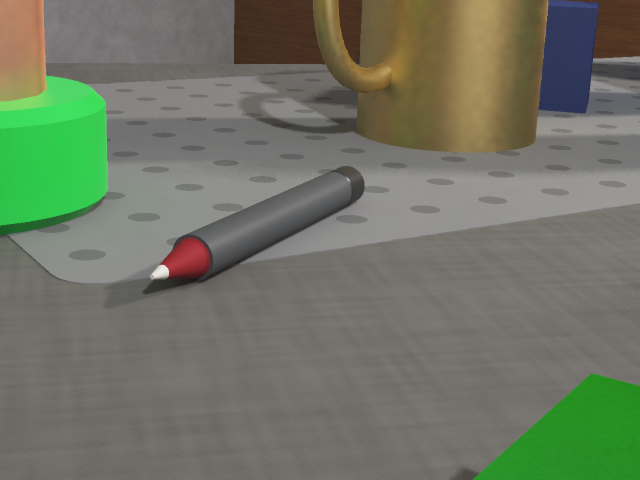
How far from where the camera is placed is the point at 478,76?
1.399 feet

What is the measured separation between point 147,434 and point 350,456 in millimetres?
36

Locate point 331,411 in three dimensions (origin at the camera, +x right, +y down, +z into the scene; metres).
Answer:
(0.002, 0.032, 0.204)

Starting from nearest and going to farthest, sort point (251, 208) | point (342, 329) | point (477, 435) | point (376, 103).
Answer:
1. point (477, 435)
2. point (342, 329)
3. point (251, 208)
4. point (376, 103)

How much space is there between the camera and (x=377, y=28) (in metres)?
0.439

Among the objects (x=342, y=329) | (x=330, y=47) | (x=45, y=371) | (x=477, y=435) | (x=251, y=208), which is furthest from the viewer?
(x=330, y=47)

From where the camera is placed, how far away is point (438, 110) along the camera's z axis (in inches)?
16.95

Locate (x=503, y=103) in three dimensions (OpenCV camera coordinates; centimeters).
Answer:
(7.4, -5.5, 43.3)

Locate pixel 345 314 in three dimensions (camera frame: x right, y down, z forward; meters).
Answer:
(0.006, 0.017, 0.254)

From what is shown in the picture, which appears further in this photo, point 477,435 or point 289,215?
point 289,215

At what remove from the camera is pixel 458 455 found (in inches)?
7.43

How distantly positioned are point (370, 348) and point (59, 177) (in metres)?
0.120

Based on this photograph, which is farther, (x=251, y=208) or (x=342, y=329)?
(x=251, y=208)

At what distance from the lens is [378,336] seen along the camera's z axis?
0.241m

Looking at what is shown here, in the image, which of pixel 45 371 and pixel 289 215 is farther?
pixel 289 215

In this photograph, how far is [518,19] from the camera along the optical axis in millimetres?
426

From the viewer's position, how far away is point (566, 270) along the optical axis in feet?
0.958

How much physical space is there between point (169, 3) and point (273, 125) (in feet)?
11.919

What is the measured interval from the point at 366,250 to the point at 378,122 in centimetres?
15.3

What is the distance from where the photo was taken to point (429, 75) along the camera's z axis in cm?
42.8

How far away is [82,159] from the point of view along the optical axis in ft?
1.034
